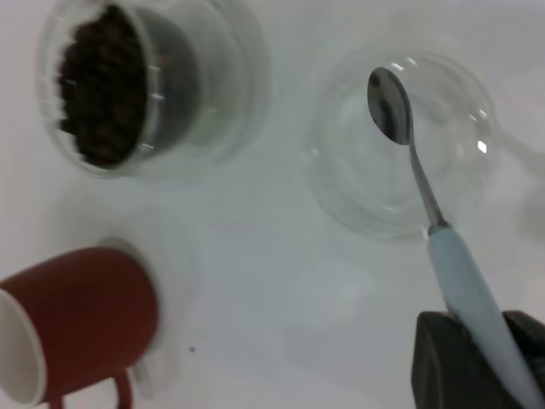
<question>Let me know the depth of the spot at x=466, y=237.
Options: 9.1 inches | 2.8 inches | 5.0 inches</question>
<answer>9.1 inches</answer>
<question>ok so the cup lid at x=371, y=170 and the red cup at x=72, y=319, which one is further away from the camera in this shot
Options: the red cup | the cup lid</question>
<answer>the red cup</answer>
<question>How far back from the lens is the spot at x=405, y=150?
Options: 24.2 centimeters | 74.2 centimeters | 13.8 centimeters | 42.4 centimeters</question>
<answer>24.2 centimeters</answer>
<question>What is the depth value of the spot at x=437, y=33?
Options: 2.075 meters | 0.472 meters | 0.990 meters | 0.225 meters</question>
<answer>0.225 meters</answer>
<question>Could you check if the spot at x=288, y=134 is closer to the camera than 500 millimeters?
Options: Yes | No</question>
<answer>Yes</answer>
